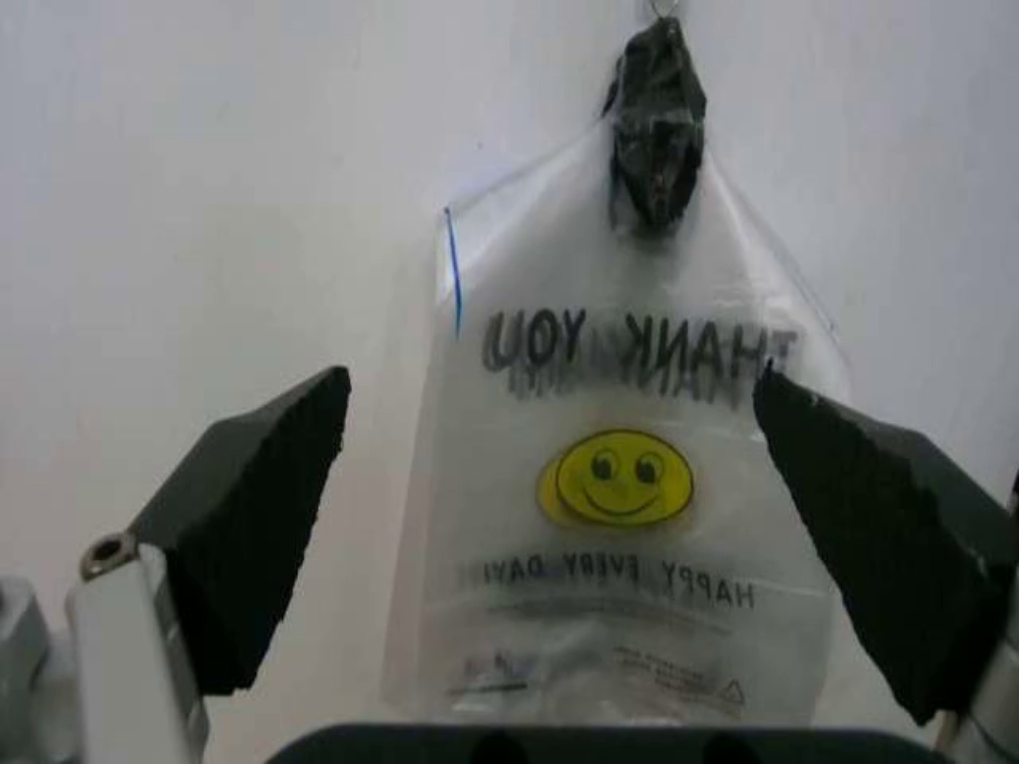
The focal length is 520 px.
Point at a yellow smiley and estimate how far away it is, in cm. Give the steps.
Location: (624, 478)
Endpoints: (540, 478), (691, 478)
Apparent size = 691 - 540 = 151 px
Physical size ≈ 12.0 cm
Distance = focal length × physical size / apparent size = 520 × 12.0 / 151 = 41.3 cm
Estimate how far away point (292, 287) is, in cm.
36.2
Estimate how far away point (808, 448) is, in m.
0.10
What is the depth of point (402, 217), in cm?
36.8
